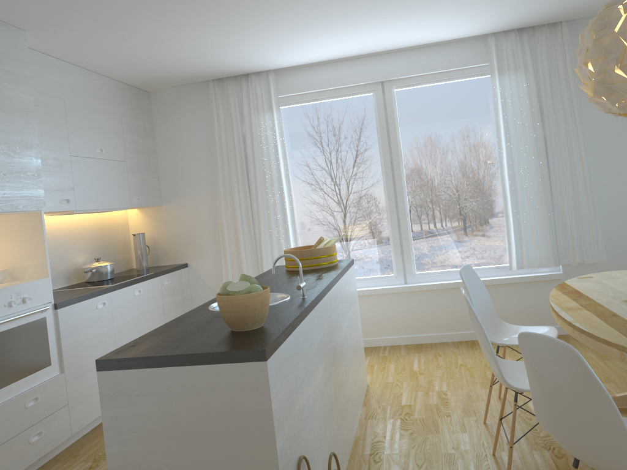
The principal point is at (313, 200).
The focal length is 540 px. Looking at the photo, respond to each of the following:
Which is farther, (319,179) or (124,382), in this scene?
(319,179)

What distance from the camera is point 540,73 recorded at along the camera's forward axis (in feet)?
15.5

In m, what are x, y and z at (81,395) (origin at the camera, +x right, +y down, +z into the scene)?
(-1.54, 1.29, 3.59)

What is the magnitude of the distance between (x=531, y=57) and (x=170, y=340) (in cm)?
405

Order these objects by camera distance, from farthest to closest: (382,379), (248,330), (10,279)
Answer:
(382,379)
(10,279)
(248,330)

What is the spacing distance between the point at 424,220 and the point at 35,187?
10.7ft

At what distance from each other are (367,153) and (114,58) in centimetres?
237

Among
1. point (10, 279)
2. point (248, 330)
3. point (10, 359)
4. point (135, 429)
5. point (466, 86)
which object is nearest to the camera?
point (135, 429)

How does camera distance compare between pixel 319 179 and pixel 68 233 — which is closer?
pixel 68 233

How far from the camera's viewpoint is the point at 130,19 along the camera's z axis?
3483 mm

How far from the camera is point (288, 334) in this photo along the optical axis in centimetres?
201

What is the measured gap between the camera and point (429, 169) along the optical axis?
199 inches

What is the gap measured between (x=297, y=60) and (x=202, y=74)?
35.1 inches

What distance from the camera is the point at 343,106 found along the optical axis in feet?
17.1

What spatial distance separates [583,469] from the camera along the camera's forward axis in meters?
2.55

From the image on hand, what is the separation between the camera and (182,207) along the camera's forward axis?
5426mm

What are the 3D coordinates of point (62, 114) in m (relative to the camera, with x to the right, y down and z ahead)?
(-1.88, -0.64, 4.05)

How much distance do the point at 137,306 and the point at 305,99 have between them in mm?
2426

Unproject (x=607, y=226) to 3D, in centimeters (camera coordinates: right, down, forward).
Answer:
(254, 22, 469)

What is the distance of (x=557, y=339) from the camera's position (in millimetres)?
1634

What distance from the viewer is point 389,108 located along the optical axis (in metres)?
5.08

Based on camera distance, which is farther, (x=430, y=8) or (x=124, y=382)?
(x=430, y=8)

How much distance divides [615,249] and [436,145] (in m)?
1.76
